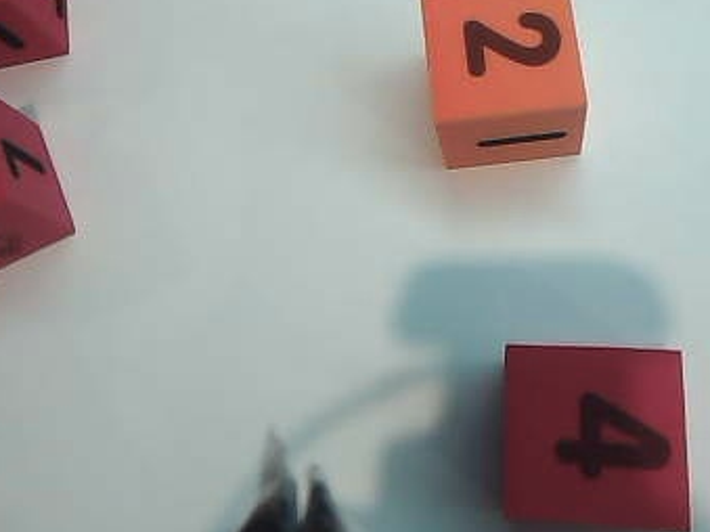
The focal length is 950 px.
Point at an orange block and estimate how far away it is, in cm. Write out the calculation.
Pixel: (503, 45)
Endpoints: (429, 78), (579, 59)
Apparent span = sqrt((579 - 429)^2 + (78 - 59)^2) = 151 px
Physical span: about 4.9 cm
Distance = focal length * physical span / apparent span = 950 * 4.9 / 151 = 30.8 cm
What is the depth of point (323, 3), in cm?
38.9
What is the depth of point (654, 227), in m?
0.340
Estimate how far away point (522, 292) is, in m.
0.339
